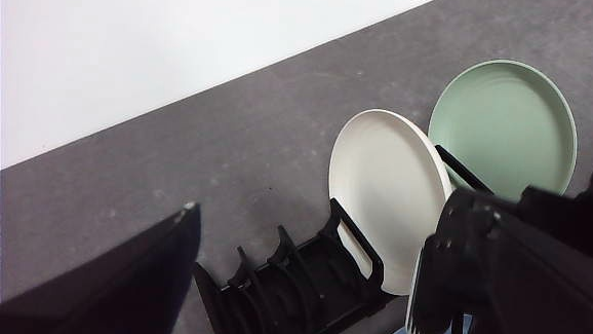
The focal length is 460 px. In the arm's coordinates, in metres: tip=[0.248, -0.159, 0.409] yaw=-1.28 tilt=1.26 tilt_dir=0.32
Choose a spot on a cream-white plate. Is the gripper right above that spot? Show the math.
Cream-white plate: at (385, 185)
Going straight down, the gripper lands: below the picture
Offset right in the picture: about 0.029 m
Offset up in the picture: about 0.289 m
Picture right, in the arm's axes = (cos(yaw), sin(yaw)) = (cos(-1.28), sin(-1.28)) = (0.287, -0.958)
Picture up, in the arm's axes = (-sin(yaw), cos(yaw)) = (0.958, 0.287)
Move = offset right * picture right + offset up * picture up = 0.029 * (0.287, -0.958) + 0.289 * (0.958, 0.287) = (0.285, 0.055) m
Target = tip + move = (0.248, -0.159) + (0.285, 0.055) = (0.533, -0.104) m
Length of the move = sqrt(0.285^2 + 0.055^2) = 0.290 m
Lined up (within 0.02 m)? 0.290 >= 0.02, so no
